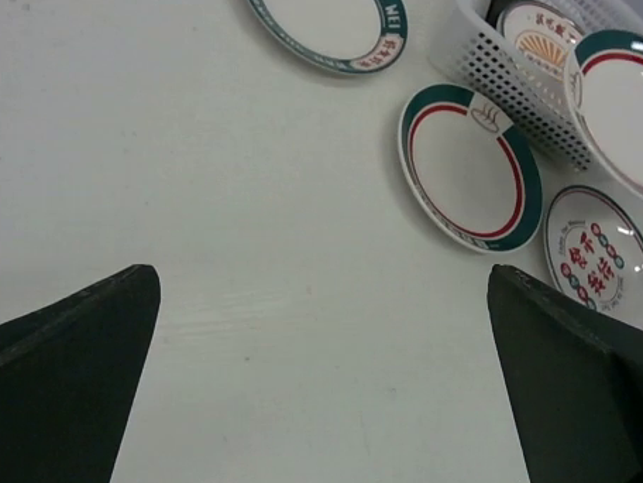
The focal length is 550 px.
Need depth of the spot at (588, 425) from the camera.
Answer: roughly 0.091 m
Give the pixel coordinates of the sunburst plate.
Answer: (543, 41)
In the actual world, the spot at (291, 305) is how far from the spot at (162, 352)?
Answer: roughly 0.105 m
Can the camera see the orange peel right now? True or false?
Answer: false
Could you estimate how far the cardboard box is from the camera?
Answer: I'd need a view that shows the cardboard box, and this one doesn't.
